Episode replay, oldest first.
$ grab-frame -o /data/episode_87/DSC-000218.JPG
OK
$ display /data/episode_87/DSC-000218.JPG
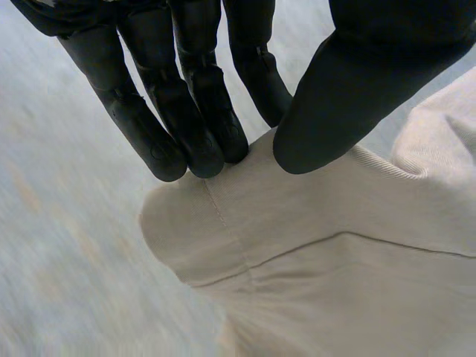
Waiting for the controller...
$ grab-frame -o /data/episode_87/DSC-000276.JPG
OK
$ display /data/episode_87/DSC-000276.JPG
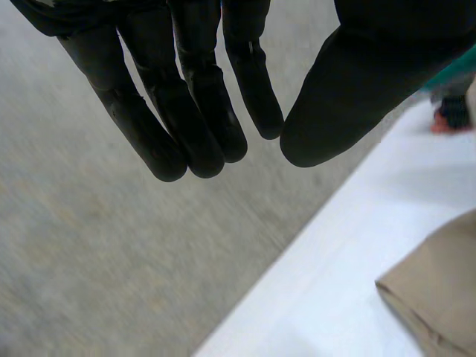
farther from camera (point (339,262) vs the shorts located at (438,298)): point (339,262)
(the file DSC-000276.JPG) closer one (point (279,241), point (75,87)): point (75,87)
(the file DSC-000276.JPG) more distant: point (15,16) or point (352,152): point (352,152)
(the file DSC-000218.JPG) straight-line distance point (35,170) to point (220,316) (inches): 18.5
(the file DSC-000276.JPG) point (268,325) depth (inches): 23.8
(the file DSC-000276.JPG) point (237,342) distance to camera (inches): 24.7
